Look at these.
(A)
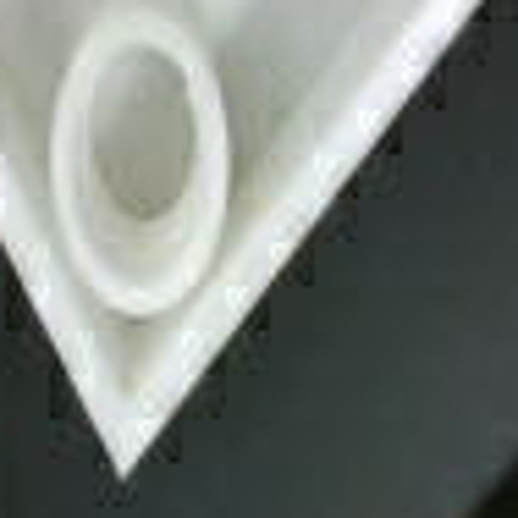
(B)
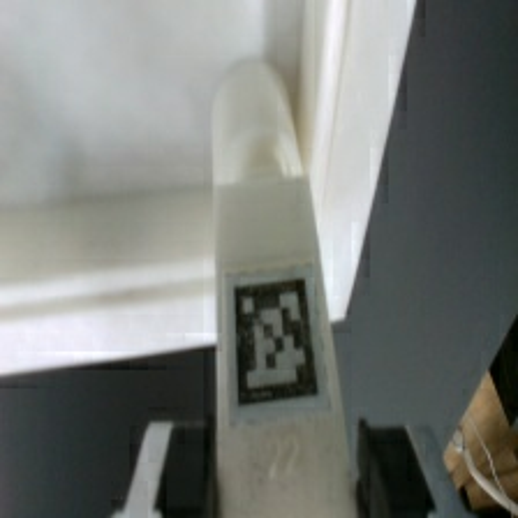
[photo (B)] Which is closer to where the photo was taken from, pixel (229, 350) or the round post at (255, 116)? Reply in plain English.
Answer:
Pixel (229, 350) is in front.
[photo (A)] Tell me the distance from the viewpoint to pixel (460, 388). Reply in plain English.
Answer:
Its depth is about 203 millimeters.
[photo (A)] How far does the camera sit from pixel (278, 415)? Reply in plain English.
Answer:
199 millimeters or so.
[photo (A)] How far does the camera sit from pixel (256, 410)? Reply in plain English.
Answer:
It's roughly 198 millimeters from the lens.
